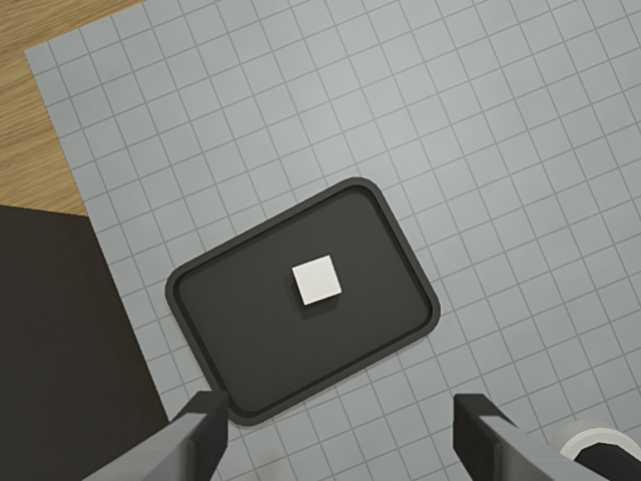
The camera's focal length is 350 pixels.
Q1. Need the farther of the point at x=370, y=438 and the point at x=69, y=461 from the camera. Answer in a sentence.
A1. The point at x=69, y=461 is the farther one.

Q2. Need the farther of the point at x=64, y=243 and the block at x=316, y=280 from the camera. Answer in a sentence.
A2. The point at x=64, y=243 is the farther one.

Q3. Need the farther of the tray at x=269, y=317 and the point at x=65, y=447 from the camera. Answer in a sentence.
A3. The point at x=65, y=447 is the farther one.

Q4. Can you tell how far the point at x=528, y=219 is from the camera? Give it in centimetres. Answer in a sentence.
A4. It's 34.4 cm away.

